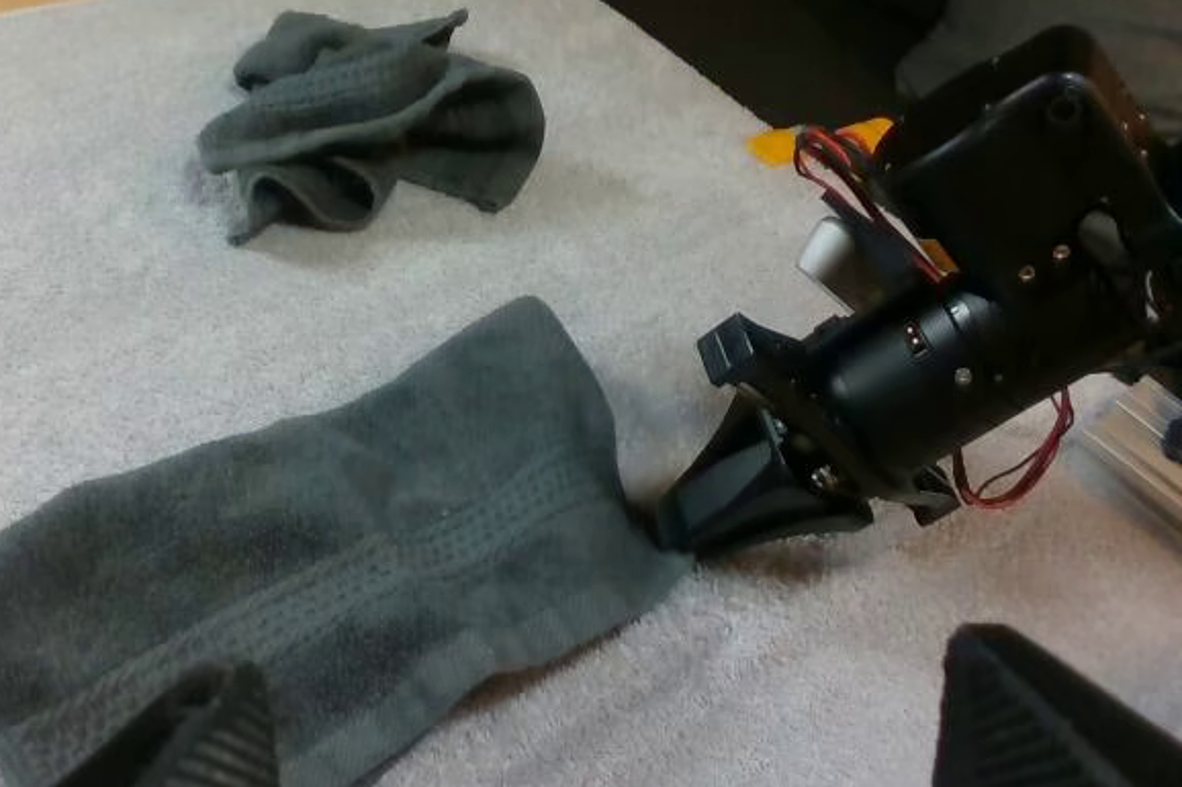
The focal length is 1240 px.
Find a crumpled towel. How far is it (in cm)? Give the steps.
Position in the image: (375, 113)
Edges: (199, 135), (538, 96)
Apparent size = √((538 − 199)² + (135 − 96)²) = 341 px
Real size ≈ 17.2 cm
Depth = focal length × real size / apparent size = 1240 × 17.2 / 341 = 62.5 cm
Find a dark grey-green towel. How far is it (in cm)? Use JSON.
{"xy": [326, 563], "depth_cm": 45.9}
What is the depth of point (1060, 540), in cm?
56.5
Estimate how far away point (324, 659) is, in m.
0.434
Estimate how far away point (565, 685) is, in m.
0.451
